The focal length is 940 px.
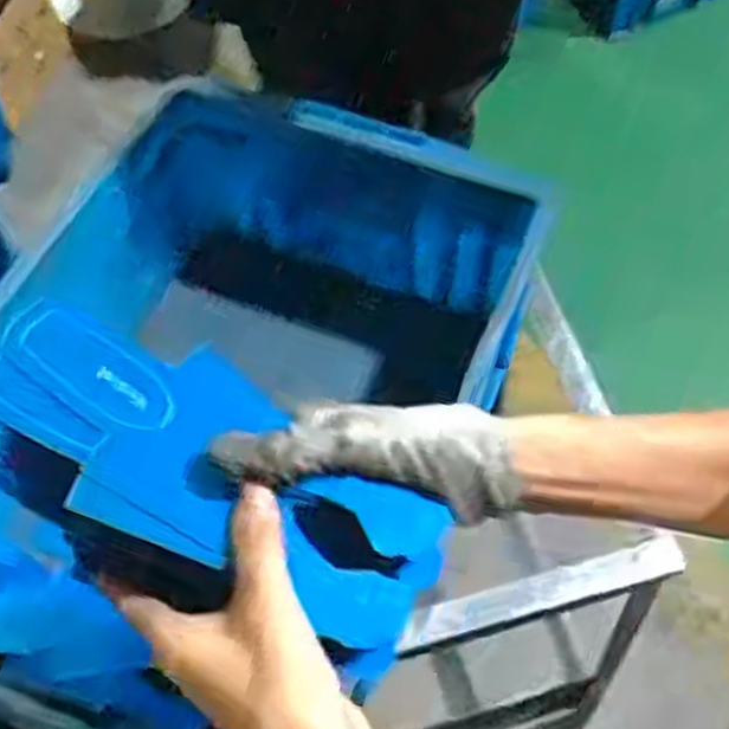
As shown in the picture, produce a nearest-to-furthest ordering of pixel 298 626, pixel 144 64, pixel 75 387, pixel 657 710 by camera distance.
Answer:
pixel 298 626 < pixel 75 387 < pixel 657 710 < pixel 144 64

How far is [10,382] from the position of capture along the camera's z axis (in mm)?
393

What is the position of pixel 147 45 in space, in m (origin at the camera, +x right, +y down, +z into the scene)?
(-0.471, -0.691, 2.047)

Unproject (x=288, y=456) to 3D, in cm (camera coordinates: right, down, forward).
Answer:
(-3.0, 3.6, 37.3)

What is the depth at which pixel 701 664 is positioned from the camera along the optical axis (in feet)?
3.966

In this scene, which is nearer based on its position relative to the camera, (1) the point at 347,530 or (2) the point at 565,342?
(1) the point at 347,530

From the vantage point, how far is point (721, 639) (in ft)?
3.918

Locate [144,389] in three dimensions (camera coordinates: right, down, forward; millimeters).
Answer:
(-93, 11, 397)

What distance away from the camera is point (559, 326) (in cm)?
80.3

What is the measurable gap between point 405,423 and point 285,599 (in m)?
0.089

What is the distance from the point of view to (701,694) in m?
1.216

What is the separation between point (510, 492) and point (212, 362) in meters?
0.138

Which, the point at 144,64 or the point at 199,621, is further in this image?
the point at 144,64

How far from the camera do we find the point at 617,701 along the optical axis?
123.5 cm

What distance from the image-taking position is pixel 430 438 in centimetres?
38.7

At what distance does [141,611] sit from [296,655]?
0.075 metres

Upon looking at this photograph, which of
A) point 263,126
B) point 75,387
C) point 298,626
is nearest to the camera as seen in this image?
point 298,626

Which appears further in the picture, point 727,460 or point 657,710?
point 657,710

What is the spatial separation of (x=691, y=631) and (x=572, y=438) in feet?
3.002

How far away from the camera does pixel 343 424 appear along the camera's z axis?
0.384 metres

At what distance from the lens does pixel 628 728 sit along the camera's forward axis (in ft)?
4.040

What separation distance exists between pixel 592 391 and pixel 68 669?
46.2 cm

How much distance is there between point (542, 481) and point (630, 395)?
423mm
